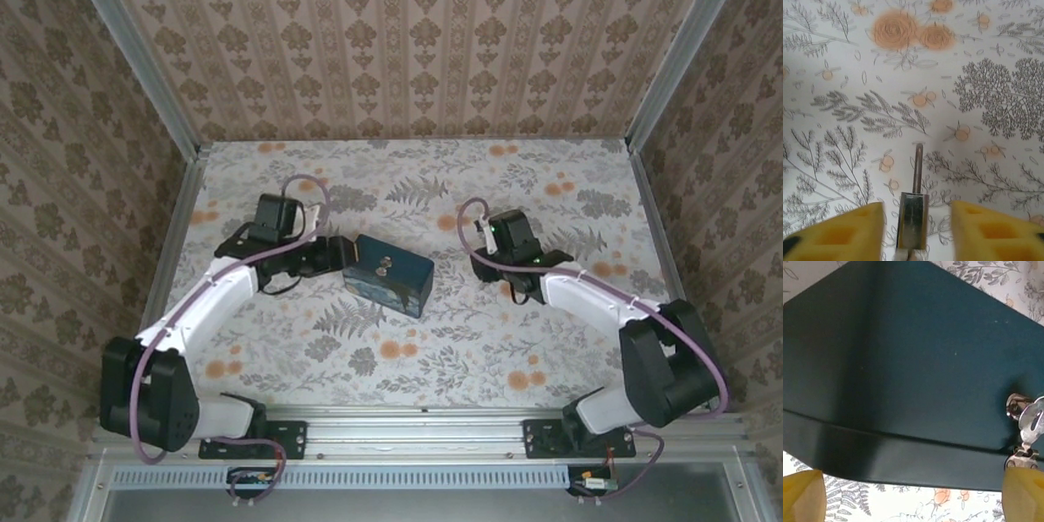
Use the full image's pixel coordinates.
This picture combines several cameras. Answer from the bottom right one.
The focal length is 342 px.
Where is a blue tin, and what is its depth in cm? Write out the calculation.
Pixel: (914, 349)
Endpoints: (922, 485), (937, 266)
Span in pixels = sqrt((937 - 922)**2 + (485 - 266)**2) = 220 px
Real span ~ 7.8 cm
Depth = focal length * real span / span in pixels = 342 * 7.8 / 220 = 12.1 cm
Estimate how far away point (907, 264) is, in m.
0.117
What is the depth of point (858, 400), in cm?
10.7
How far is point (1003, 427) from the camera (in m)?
0.143
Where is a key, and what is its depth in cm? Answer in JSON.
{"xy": [1036, 418], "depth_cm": 14.5}
